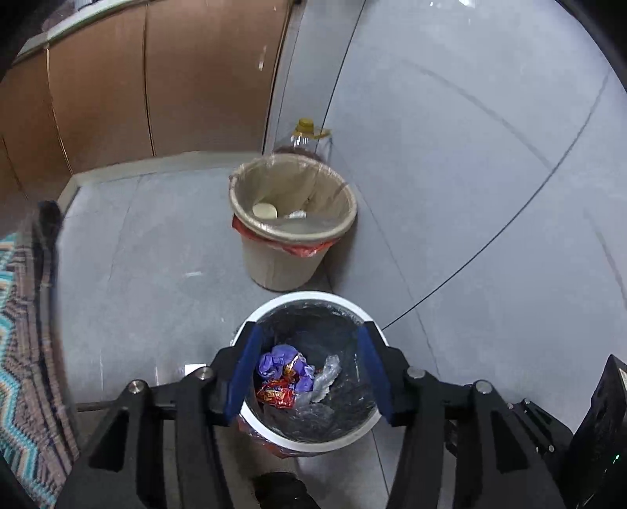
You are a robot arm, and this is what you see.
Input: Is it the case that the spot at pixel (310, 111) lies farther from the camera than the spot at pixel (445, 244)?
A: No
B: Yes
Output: B
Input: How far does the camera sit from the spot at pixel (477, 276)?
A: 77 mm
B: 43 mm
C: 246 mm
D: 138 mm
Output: C
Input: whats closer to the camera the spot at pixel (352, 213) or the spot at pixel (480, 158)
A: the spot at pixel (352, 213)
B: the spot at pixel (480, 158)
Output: B
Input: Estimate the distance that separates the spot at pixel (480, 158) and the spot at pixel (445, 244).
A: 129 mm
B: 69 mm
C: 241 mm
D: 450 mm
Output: A
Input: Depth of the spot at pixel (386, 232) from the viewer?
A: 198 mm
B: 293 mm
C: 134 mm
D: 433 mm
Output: D
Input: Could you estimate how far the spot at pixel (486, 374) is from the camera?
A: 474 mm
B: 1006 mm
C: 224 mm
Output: C
